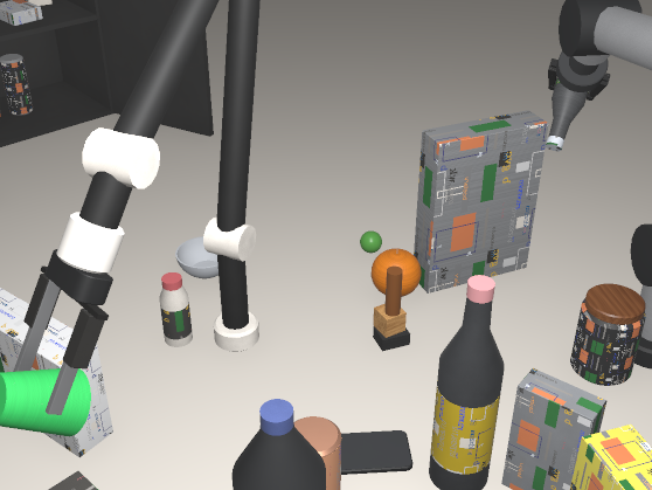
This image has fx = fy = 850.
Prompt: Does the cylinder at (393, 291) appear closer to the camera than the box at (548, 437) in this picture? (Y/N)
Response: N

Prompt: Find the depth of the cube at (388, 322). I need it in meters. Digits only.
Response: 1.28

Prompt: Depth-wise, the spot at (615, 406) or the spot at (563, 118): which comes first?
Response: spot at (615, 406)

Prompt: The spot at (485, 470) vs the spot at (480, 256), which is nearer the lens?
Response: spot at (485, 470)

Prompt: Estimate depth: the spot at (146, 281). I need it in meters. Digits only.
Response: 1.46

